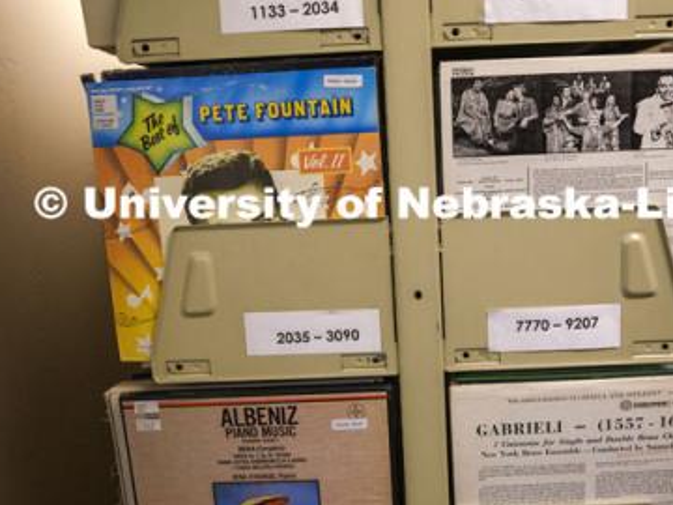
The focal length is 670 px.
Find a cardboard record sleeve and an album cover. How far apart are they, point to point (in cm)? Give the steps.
Cardboard record sleeve: at (243, 466), depth ~ 73.9 cm
Album cover: at (221, 156), depth ~ 69.4 cm
Offset across the image ~ 34.1 cm
Depth offset = 73.9 - 69.4 = 4.5 cm
Distance = sqrt(offset across the image**2 + depth offset**2) = sqrt(34.1**2 + 4.5**2) = 34.4 cm
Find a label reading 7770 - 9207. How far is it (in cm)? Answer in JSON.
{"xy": [554, 328], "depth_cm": 70.9}
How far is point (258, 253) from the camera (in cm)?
69.7
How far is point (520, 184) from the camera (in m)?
0.697
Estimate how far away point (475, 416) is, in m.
0.725
